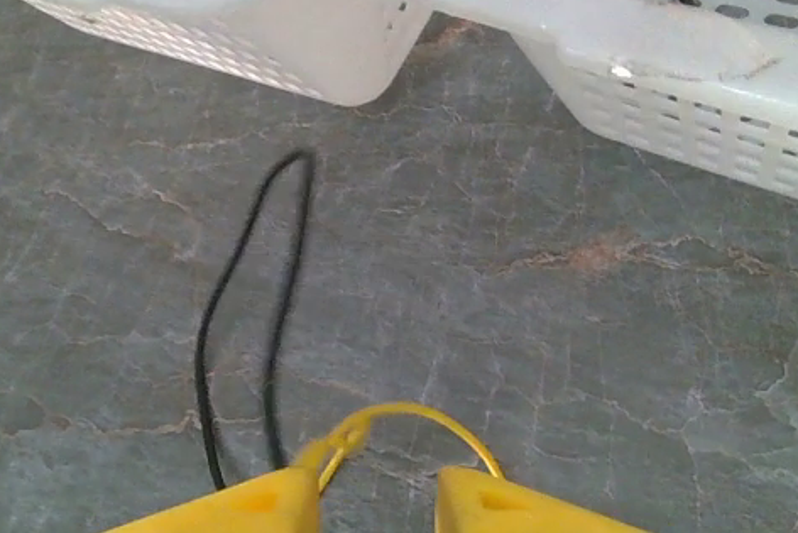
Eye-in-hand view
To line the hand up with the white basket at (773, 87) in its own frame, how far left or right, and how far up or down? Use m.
Right 0.063 m; up 0.050 m.
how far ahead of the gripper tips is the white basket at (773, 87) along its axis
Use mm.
37 mm.
